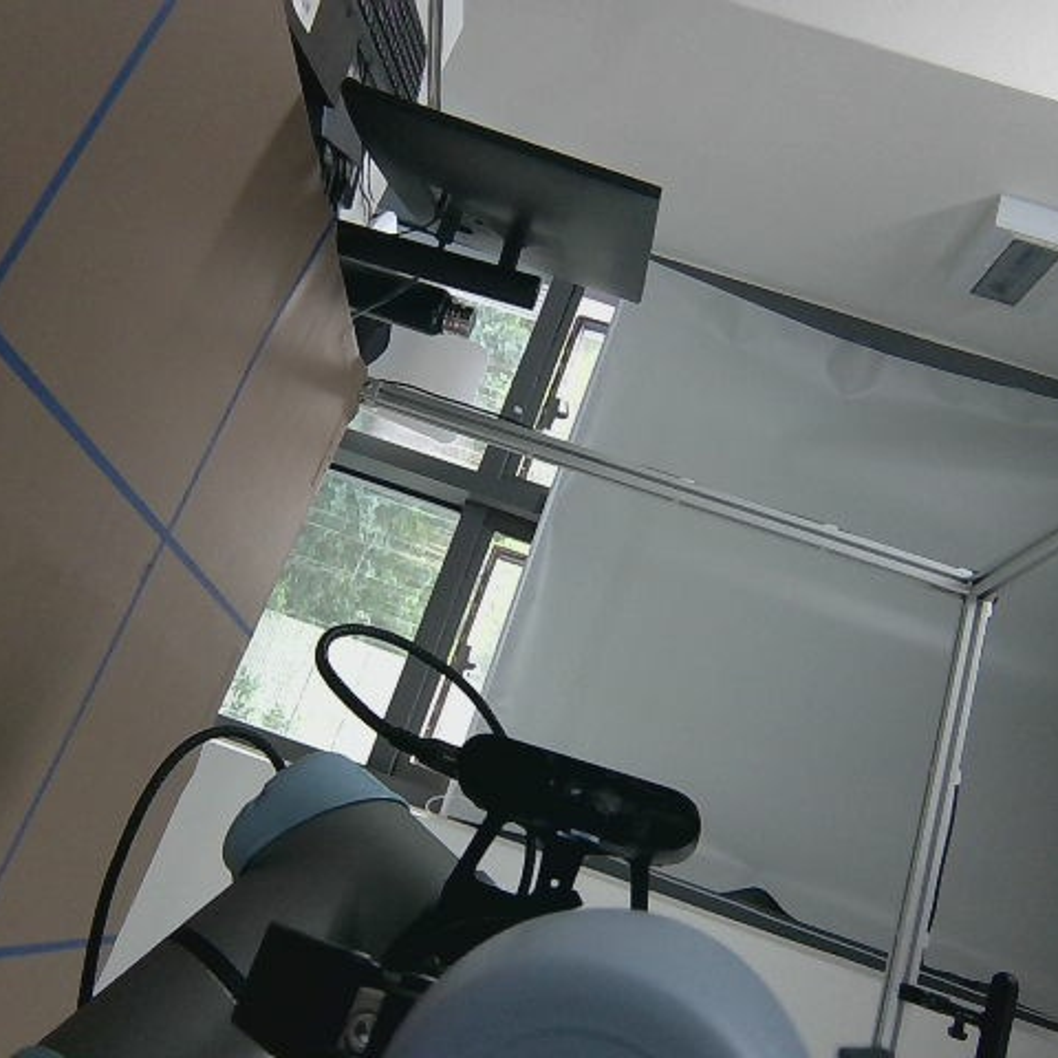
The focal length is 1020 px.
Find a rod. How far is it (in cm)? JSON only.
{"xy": [413, 402], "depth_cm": 145.9}
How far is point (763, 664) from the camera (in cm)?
268.5
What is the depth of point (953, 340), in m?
2.942
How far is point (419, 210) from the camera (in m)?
1.262
